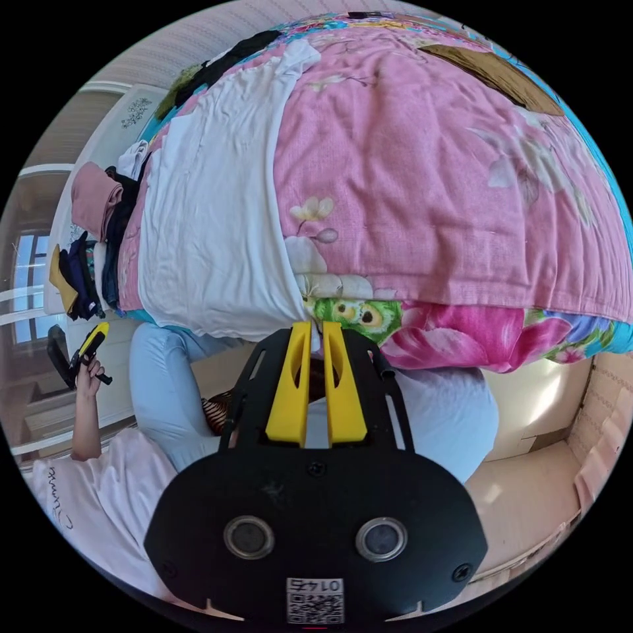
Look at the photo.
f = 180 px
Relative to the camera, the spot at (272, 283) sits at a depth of 184 mm.
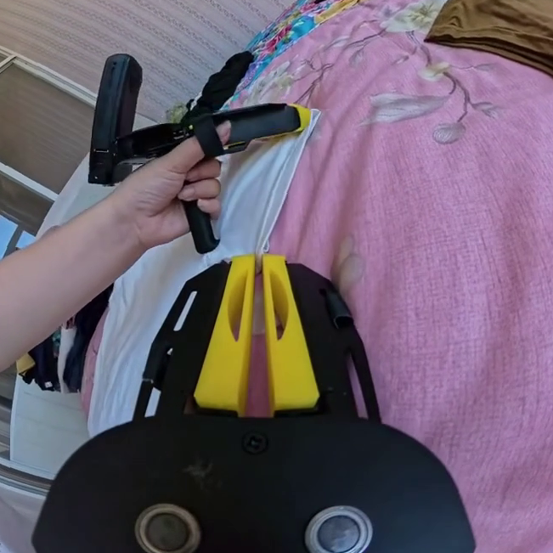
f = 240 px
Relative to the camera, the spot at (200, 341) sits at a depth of 74 mm.
